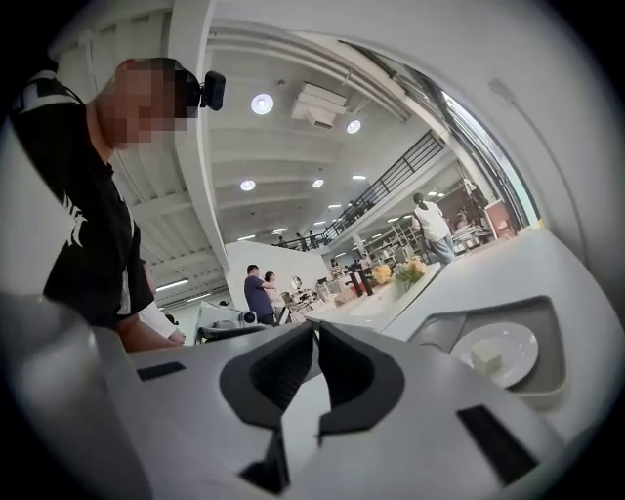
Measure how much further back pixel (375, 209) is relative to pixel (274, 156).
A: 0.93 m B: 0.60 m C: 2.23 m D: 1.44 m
D: 1.44 m

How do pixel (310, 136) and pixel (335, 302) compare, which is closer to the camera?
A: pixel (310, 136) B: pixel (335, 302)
B: pixel (335, 302)

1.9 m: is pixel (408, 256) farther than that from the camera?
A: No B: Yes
B: Yes

